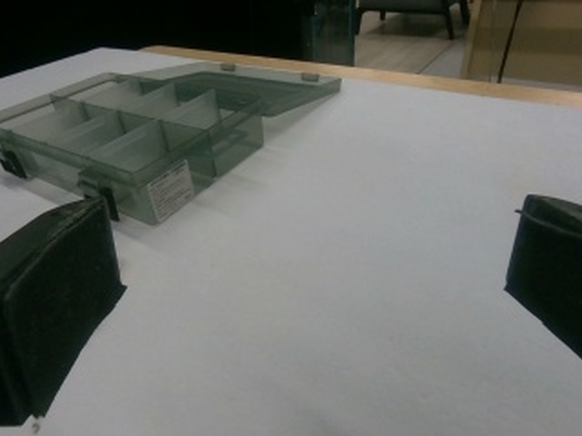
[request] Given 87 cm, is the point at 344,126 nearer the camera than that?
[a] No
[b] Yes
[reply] [b] Yes
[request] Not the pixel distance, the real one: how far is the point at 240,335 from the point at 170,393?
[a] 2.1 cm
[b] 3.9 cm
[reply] [b] 3.9 cm
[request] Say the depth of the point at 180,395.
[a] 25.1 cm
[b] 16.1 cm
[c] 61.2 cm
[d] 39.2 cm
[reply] [b] 16.1 cm
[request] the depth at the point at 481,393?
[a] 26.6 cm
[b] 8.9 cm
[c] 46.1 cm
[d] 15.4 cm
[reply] [d] 15.4 cm
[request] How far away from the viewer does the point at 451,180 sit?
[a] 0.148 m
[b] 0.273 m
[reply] [b] 0.273 m
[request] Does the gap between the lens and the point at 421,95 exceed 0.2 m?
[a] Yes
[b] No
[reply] [a] Yes
